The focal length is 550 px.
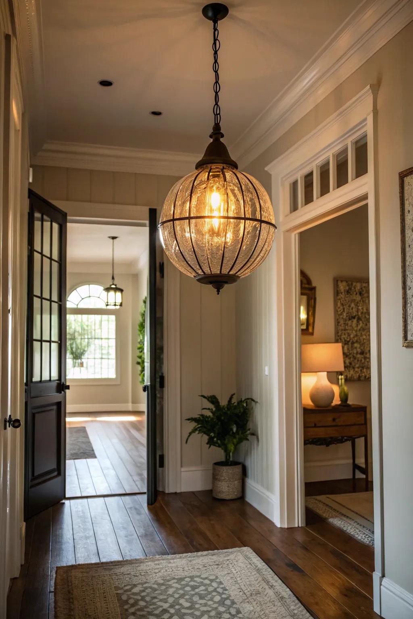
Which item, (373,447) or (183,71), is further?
(183,71)

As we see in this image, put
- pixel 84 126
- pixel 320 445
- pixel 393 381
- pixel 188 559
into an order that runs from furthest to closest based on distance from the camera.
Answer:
pixel 320 445
pixel 84 126
pixel 188 559
pixel 393 381

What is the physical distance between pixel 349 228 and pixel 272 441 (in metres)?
2.61

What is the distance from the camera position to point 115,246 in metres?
9.87

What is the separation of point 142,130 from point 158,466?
302 cm

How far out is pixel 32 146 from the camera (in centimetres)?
468

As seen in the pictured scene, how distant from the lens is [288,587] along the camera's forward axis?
3039mm

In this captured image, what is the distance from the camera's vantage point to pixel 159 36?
3156 mm

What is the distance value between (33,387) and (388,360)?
2.85m

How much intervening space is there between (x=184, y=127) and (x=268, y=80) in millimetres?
999

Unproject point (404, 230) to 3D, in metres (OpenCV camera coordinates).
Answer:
(0.98, -0.39, 2.69)

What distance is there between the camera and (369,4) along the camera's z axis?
2.84 metres

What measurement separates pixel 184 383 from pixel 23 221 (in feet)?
7.13

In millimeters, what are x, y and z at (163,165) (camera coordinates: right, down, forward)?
(-413, -1375, 5215)

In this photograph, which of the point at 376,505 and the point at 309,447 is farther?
the point at 309,447

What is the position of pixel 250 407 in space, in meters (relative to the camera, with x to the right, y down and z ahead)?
(0.39, 0.88, 4.88)

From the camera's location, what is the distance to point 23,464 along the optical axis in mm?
3918

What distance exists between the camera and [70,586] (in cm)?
306

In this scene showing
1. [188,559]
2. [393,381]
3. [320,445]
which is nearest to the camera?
[393,381]

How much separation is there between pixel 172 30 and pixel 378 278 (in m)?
1.81

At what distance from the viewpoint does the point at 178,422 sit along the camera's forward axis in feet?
16.9

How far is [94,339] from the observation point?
38.2 ft
